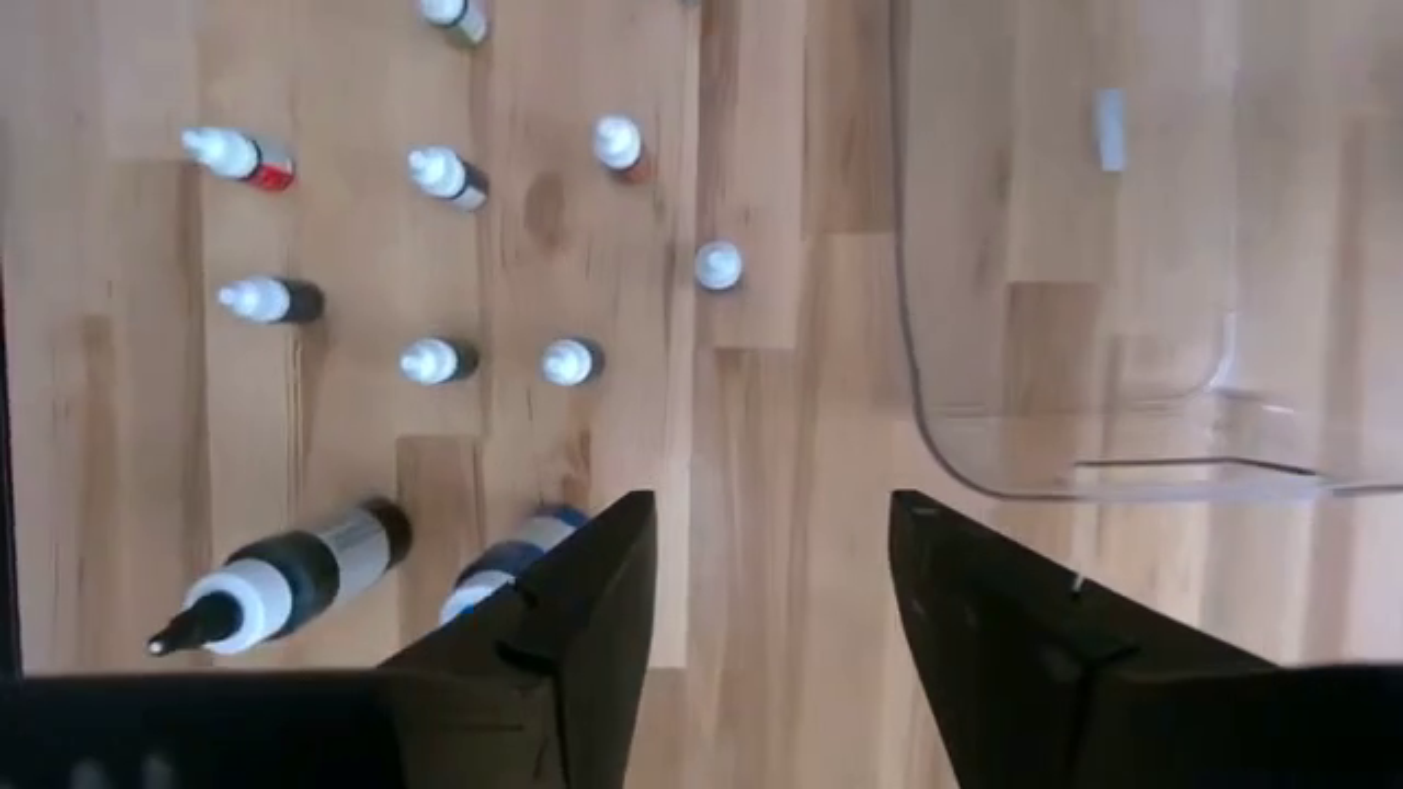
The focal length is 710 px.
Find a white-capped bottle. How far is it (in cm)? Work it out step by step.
Position in the image: (270, 299)
Endpoints: (218, 300), (323, 300)
Size in pixels = 323 - 218 = 105 px
Real size ~ 4.3 cm
Depth = focal length * real size / size in pixels = 710 * 4.3 / 105 = 29.1 cm
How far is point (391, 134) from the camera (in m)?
0.31
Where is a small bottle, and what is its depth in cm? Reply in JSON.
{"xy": [242, 156], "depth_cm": 28.0}
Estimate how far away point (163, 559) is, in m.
0.33
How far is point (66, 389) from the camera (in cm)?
32.2
